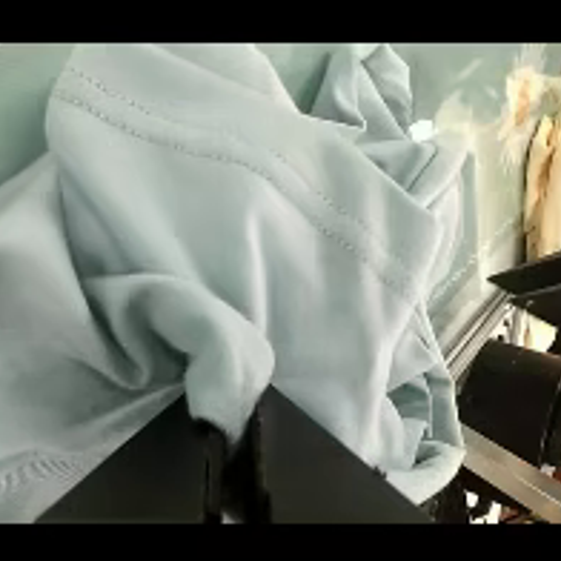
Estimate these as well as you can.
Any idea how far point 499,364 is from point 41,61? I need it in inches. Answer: Roughly 18.4 in.
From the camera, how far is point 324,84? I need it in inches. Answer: Roughly 12.4 in.
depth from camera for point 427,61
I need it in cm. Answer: Roughly 41.4 cm.
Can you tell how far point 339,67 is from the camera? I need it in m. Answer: Roughly 0.317 m.
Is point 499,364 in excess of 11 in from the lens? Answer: Yes.
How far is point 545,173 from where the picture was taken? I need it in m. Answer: Roughly 0.662 m.
